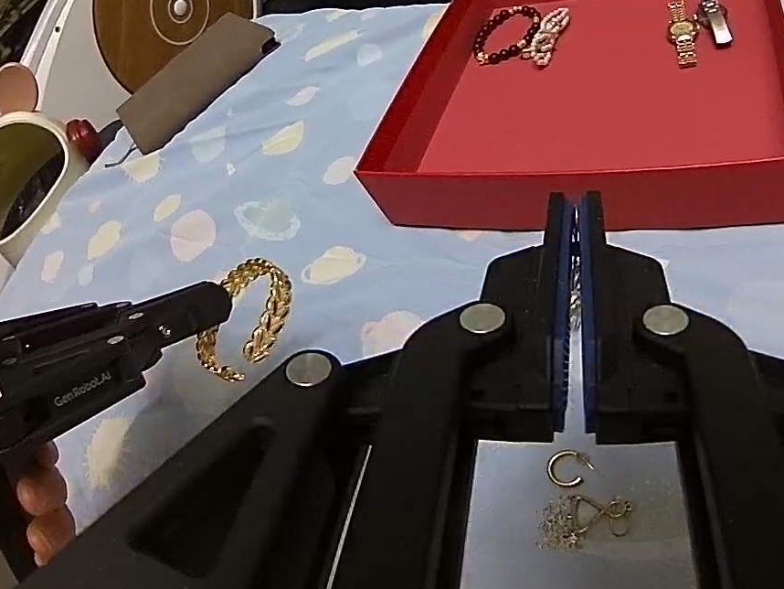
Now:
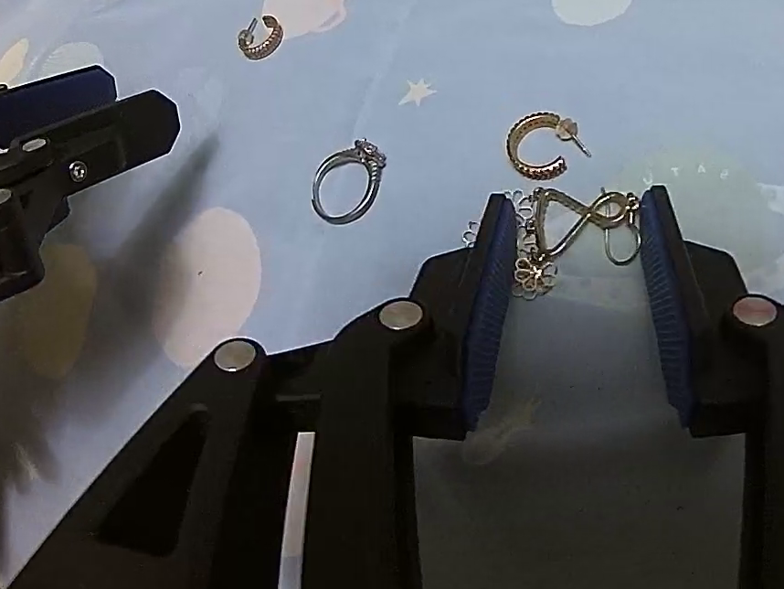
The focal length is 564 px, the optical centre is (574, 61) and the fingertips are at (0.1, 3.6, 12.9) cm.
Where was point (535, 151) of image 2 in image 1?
[565, 472]
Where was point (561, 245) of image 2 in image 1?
[587, 525]
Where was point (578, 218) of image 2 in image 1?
[597, 512]
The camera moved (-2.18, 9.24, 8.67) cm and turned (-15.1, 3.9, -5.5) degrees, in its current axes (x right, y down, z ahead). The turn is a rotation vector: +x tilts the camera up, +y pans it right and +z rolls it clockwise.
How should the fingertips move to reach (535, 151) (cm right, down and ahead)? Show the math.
In image 1: (565, 472)
Lens distortion: too large to triangulate
Estimated depth ≈ 14.1 cm
Right of the camera = (x - centre x) · depth / focal length = (535 - 574) · 14.1 / 564 = -1.0 cm
Down from the camera = (y - centre y) · depth / focal length = (151 - 61) · 14.1 / 564 = 2.2 cm
From the fingertips = (right, down, depth) - fingertips = (-1.0, 2.2, 14.1) - (0.1, 3.6, 12.9) = (-1.1, -1.4, 1.2) cm
Between the fingers? maybe
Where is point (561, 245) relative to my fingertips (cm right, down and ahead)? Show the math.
In image 1: (587, 525)
Lens distortion: too large to triangulate
Estimated depth ≈ 12.5 cm
Right of the camera = (x - centre x) · depth / focal length = (561 - 574) · 12.5 / 564 = -0.3 cm
Down from the camera = (y - centre y) · depth / focal length = (245 - 61) · 12.5 / 564 = 4.1 cm
From the fingertips = (right, down, depth) - fingertips = (-0.3, 4.1, 12.5) - (0.1, 3.6, 12.9) = (-0.4, 0.5, -0.4) cm
Between the fingers? yes
